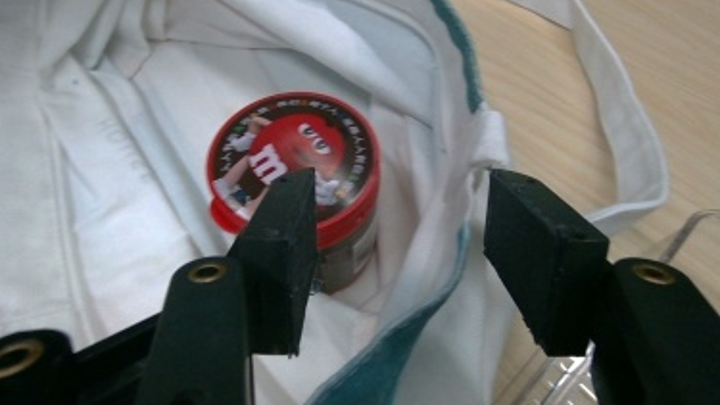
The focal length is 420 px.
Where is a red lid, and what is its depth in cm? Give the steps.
Position in the image: (296, 131)
Endpoints: (211, 151), (379, 181)
Size in pixels = sqrt((379 - 211)^2 + (181 - 151)^2) = 171 px
Real size ≈ 6.4 cm
Distance = focal length * real size / size in pixels = 420 * 6.4 / 171 = 15.7 cm
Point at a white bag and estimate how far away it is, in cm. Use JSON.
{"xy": [127, 39], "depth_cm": 27.5}
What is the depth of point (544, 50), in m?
0.287
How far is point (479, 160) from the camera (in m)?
0.116
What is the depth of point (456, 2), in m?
0.313
